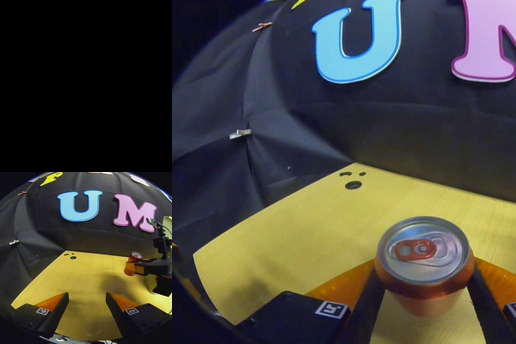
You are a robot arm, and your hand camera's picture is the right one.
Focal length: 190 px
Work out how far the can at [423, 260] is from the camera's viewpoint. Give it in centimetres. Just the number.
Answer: 9.0
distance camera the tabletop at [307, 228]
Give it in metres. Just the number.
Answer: 0.443
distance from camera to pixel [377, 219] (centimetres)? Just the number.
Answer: 42.7
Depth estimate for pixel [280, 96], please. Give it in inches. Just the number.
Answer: 27.5
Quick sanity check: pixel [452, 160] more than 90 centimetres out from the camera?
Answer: No.
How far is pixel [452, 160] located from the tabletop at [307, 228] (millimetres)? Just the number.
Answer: 408
